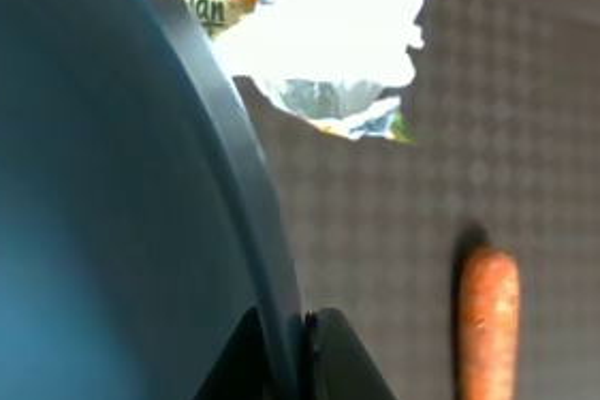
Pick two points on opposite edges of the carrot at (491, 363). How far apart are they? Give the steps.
Actual span ≈ 2.7 cm
Opposite edges: (460, 363), (515, 363)
Span in the image = 515 − 460 = 55 px
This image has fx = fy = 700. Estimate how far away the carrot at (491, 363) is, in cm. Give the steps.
Depth = focal length × actual span / span in the image = 700 × 2.7 / 55 = 34.4 cm
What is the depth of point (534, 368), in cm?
37.7
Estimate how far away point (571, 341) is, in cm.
39.2
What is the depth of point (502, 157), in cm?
38.3
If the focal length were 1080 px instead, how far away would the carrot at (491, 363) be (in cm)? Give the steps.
Depth = focal length × actual span / span in the image = 1080 × 2.7 / 55 = 53.0 cm
